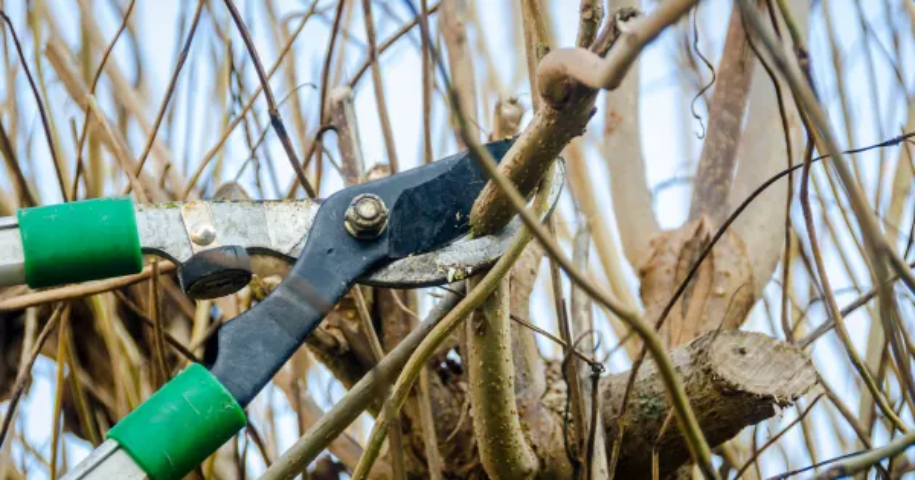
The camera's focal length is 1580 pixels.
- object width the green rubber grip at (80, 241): 3.6 centimeters.
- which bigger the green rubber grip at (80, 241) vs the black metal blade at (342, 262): The black metal blade.
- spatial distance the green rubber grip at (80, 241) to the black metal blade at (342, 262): 12.7 centimeters.
